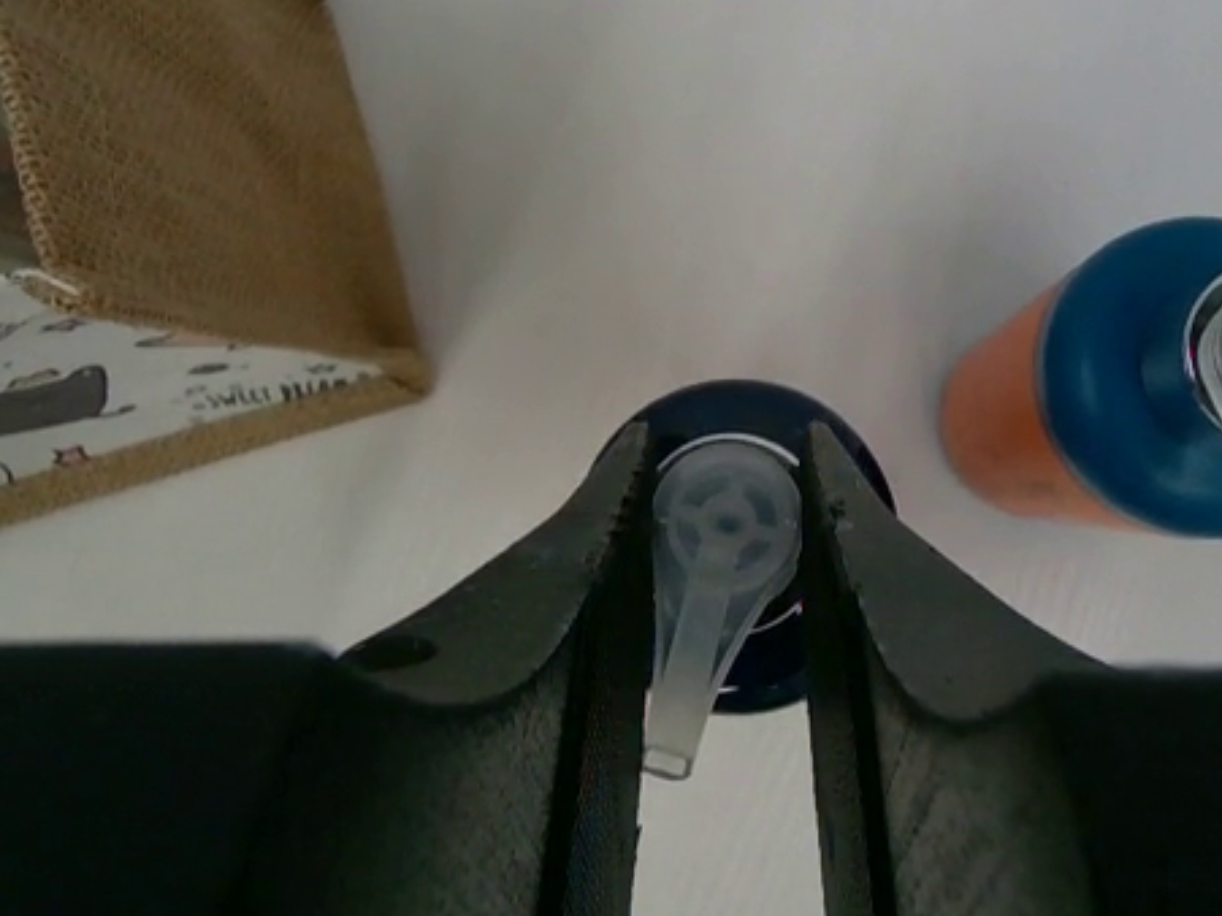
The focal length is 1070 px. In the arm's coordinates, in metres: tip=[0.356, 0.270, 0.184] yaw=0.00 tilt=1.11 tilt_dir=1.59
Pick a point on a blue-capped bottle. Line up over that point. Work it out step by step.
Blue-capped bottle: pixel (1209, 386)
Where the gripper would land: (729, 445)
Gap right in the picture ≈ 0.070 m
Gap up in the picture ≈ 0.009 m
Picture right, in the arm's axes = (cos(yaw), sin(yaw)) = (cos(0.00), sin(0.00)) = (1.000, 0.000)
Picture up, in the arm's axes = (-sin(yaw), cos(yaw)) = (0.000, 1.000)
Move = gap right × picture right + gap up × picture up = 0.070 × (1.000, 0.000) + 0.009 × (0.000, 1.000) = (0.070, 0.009) m
Goal = tip + move = (0.356, 0.270) + (0.070, 0.009) = (0.426, 0.279) m
Distance to move = √(0.070² + 0.009²) = 0.071 m
Lined up before the move (within 0.02 m)? 0.071 ≥ 0.02, so no
